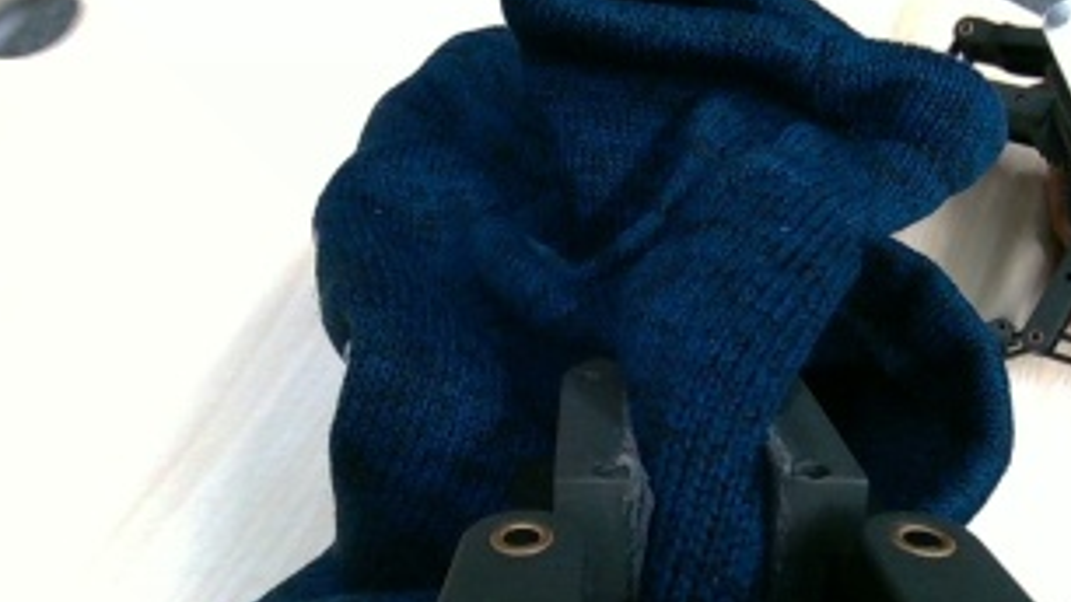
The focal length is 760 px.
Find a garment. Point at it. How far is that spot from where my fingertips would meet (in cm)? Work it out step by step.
Where the fingertips would meet: pixel (674, 421), depth ~ 11.4 cm
Garment: pixel (656, 180), depth ~ 12.5 cm
Ahead = object depth - fingertip depth = 12.5 - 11.4 = 1.1 cm
Right of the fingertips ~ -0.2 cm
Down from the fingertips ~ -3.9 cm
Total distance = sqrt(ahead**2 + right**2 + down**2) = sqrt(1.1**2 + (-0.2)**2 + (-3.9)**2) = 4.1 cm
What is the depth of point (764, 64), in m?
0.115
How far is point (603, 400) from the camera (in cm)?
9.7
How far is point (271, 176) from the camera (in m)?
0.300
